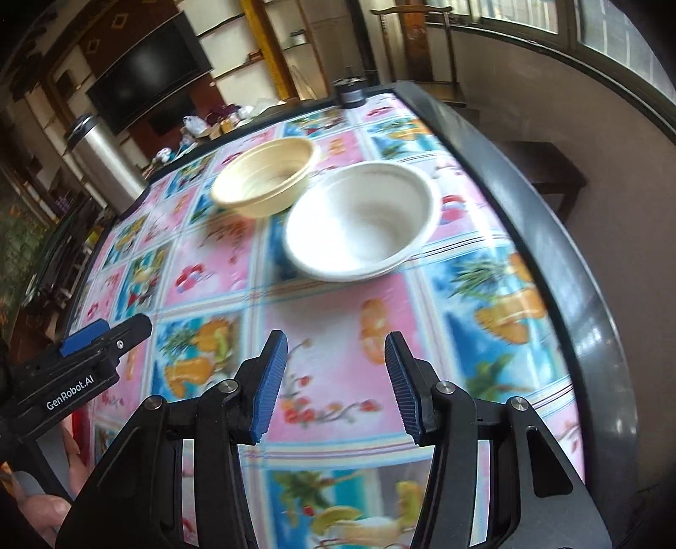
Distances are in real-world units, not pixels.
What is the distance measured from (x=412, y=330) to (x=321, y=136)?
1.168ft

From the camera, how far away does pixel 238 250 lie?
28.3 centimetres

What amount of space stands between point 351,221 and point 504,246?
5.88 inches

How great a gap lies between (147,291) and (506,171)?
19.42 inches

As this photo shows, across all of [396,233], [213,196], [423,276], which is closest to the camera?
[423,276]

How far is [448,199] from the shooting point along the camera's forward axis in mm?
237

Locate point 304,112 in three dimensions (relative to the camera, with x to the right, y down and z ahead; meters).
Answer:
(-0.067, -0.361, 0.492)

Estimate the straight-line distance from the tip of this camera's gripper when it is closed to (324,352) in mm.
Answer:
70

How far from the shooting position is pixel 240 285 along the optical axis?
253mm

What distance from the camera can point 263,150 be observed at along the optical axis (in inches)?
13.06

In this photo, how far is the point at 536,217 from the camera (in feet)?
0.648

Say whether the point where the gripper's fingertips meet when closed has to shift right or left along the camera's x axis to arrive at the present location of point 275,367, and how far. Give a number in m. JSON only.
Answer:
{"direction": "left", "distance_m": 0.025}

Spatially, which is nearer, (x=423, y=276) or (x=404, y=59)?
(x=423, y=276)

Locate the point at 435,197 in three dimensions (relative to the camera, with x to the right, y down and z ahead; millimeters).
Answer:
(75, -59, 180)

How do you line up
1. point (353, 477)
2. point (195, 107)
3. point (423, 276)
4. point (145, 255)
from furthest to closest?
point (195, 107)
point (145, 255)
point (423, 276)
point (353, 477)

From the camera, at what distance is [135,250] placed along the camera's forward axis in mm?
379

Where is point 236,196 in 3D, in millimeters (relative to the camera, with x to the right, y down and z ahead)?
(-133, -107, 321)

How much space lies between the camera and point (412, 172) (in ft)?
0.668

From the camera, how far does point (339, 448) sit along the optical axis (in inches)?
5.94

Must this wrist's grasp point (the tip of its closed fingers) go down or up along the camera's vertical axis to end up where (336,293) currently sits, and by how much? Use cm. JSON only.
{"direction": "up", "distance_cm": 2.2}

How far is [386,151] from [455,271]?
7.99 inches

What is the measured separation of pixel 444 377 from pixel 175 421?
15.6 cm

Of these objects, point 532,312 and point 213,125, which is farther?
point 213,125

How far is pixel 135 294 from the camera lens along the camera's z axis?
304 millimetres

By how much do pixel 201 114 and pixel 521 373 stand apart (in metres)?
2.632

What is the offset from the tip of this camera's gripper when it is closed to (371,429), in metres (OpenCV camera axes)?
(0.023, 0.067, 0.023)

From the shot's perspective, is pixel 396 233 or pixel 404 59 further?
pixel 404 59
